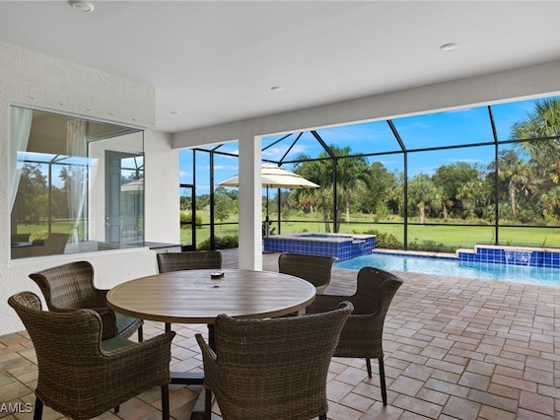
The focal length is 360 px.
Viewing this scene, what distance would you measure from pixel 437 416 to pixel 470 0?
2.96 metres

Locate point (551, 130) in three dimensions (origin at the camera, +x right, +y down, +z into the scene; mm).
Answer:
(6322, -1847, 8382)

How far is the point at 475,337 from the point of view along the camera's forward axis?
3.44 m

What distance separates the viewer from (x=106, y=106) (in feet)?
14.3

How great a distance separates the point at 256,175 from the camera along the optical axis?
6.46m

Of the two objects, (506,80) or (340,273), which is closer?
(506,80)

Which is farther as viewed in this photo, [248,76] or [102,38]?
[248,76]

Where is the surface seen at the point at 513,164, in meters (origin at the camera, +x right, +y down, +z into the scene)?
(6.97, -1.37, 10.77)

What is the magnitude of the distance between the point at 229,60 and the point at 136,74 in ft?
4.08

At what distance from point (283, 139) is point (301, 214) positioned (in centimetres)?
315

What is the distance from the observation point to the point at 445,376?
2648 mm

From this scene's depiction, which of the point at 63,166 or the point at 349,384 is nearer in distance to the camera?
the point at 349,384

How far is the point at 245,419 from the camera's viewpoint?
1.40m

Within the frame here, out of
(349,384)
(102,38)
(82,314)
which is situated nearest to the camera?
(82,314)

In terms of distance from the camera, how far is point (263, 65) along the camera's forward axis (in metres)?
4.12

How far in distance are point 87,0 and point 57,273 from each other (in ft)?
6.68

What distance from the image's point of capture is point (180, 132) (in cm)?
796

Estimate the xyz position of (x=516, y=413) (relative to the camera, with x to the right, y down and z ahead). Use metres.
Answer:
(1.41, 1.22, 2.15)

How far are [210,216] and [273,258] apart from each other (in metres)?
2.19

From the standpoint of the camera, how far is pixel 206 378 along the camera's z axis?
5.54 ft

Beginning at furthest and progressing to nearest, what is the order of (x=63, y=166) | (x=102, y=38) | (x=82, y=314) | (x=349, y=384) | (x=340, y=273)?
(x=340, y=273)
(x=63, y=166)
(x=102, y=38)
(x=349, y=384)
(x=82, y=314)

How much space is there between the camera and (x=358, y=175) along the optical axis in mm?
12187

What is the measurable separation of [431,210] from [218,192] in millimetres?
7267
